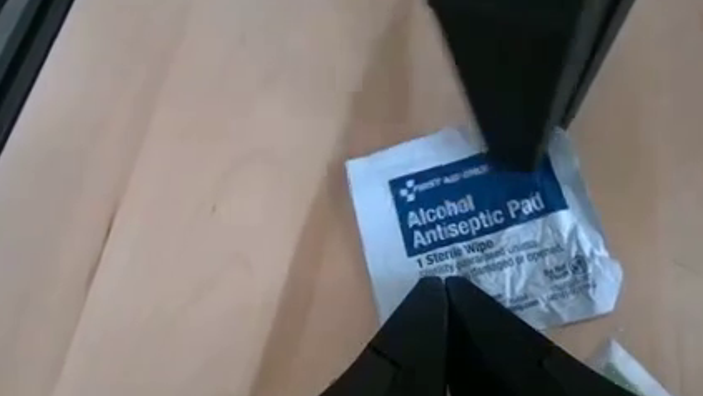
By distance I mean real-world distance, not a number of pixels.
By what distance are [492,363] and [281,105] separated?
0.249 ft

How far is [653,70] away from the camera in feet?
0.334

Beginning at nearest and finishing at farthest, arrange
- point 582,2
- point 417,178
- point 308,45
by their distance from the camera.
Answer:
point 582,2 < point 417,178 < point 308,45

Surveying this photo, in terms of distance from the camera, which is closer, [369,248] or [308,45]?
[369,248]

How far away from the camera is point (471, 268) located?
3.79 inches

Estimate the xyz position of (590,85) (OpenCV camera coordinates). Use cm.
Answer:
(4.7, -2.2, 10.3)

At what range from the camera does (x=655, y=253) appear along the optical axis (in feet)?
0.292

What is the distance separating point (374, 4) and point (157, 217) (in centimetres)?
6.8

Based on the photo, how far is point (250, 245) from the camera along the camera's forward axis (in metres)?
0.111

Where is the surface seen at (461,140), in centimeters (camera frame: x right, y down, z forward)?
(2.2, -1.1, 10.6)

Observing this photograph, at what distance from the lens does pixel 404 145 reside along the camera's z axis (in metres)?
0.109

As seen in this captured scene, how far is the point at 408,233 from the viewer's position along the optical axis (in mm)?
102

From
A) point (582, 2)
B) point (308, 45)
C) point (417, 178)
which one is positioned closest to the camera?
point (582, 2)

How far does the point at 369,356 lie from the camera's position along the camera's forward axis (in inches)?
2.80

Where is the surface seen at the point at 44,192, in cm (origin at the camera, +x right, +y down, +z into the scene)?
(-7.1, -0.1, 13.2)

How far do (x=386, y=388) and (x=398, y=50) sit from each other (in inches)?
3.08

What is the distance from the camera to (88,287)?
118mm

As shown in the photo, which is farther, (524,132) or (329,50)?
(329,50)

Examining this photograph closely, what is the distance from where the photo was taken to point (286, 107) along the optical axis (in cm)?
12.2

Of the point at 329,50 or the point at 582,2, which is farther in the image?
the point at 329,50

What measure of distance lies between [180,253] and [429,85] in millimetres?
63

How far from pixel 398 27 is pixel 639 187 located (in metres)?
0.061

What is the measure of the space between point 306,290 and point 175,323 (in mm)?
28
